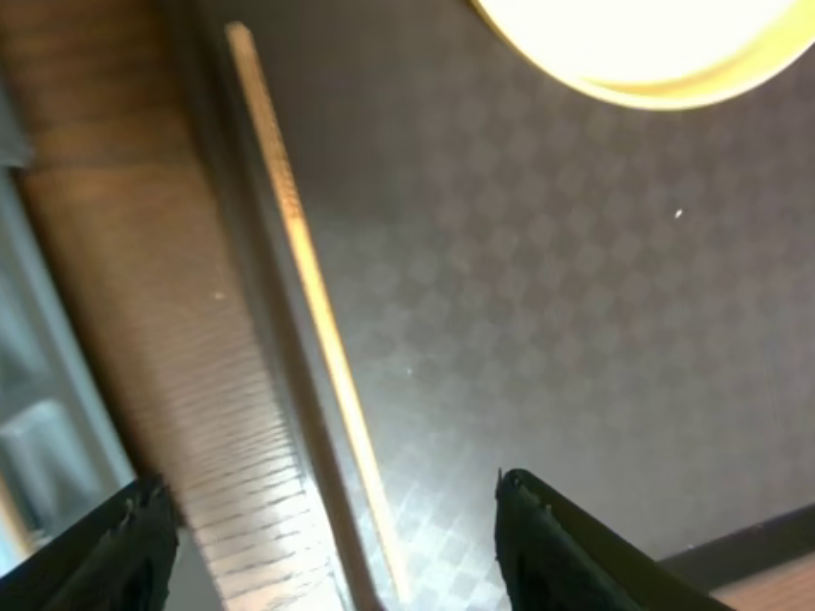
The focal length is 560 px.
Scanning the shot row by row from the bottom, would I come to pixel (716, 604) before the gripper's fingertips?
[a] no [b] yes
b
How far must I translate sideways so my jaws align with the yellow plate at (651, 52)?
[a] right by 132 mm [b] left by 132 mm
a
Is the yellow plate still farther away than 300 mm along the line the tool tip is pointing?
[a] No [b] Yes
a
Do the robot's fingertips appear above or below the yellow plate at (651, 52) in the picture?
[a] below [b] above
a
